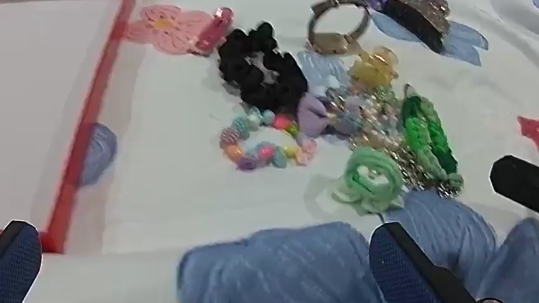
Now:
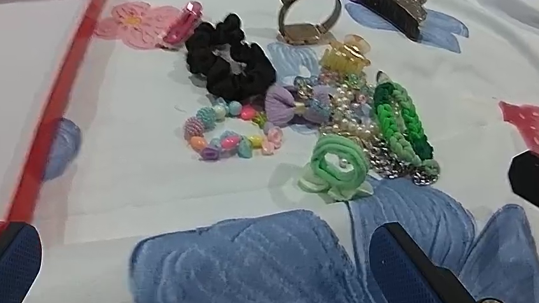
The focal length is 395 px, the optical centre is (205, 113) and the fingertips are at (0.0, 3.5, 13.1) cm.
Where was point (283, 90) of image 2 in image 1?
[316, 100]
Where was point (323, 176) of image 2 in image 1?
[356, 189]
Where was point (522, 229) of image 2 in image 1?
[538, 243]
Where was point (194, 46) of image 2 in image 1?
[228, 54]
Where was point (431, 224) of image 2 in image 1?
[456, 237]
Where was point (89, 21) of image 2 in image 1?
[120, 24]
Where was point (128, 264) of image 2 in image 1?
[175, 275]
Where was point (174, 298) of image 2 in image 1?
out of view
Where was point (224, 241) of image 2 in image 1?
[267, 253]
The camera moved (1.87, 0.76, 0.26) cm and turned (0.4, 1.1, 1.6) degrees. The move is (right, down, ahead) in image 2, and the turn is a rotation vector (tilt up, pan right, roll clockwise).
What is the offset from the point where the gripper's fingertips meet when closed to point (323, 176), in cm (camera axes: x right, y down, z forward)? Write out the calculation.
Match in image 1: (356, 189)
Lens distortion: too large to triangulate
Depth ~ 21.7 cm
Right of the camera ~ 6.8 cm
Down from the camera ~ 3.7 cm
From the fingertips = (right, down, depth) - fingertips = (6.8, 3.7, 21.7) - (0.0, 3.5, 13.1) = (6.8, 0.2, 8.6) cm
Would closing now pinch that exact spot? no
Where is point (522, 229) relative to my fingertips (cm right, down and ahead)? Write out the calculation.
Match in image 1: (538, 243)
Lens distortion: too large to triangulate
Depth ~ 19.5 cm
Right of the camera ~ 21.7 cm
Down from the camera ~ 7.9 cm
From the fingertips = (right, down, depth) - fingertips = (21.7, 7.9, 19.5) - (0.0, 3.5, 13.1) = (21.7, 4.4, 6.4) cm
Would closing now pinch that exact spot? no
